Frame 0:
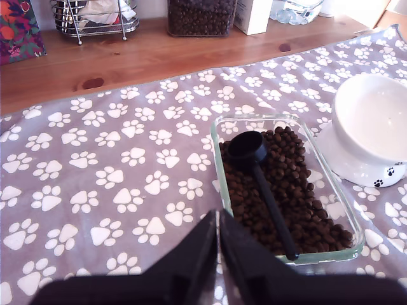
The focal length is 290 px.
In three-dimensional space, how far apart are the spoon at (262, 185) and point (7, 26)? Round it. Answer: About 19 inches.
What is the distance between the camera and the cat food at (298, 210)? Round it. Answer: Its depth is about 12 inches.
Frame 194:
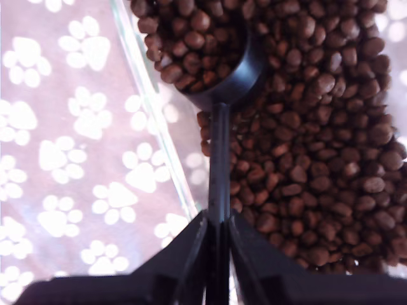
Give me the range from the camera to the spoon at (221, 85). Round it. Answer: 5 inches from the camera.
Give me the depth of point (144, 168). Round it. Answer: It's roughly 8 inches from the lens.
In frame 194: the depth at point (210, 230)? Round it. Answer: I'd say 4 inches.
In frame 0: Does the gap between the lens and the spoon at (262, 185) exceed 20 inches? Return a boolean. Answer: False
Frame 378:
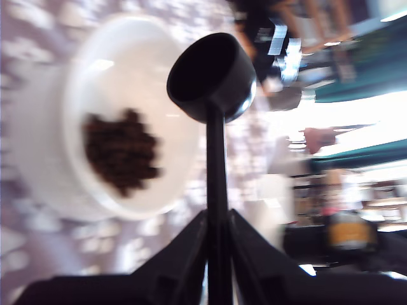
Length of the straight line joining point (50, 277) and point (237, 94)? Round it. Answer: About 6 inches.
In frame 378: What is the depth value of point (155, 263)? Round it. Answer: 3 inches or so.
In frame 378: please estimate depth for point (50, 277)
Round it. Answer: Somewhere near 7 inches.
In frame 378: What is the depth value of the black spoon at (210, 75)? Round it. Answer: It's about 6 inches away.
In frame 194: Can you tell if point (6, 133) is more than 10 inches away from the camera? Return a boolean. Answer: False
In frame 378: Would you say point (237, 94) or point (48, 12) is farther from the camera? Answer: I'd go with point (48, 12).
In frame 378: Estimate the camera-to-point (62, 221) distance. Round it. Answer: I'd estimate 8 inches.
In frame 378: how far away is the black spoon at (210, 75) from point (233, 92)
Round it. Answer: About 1 inch apart.
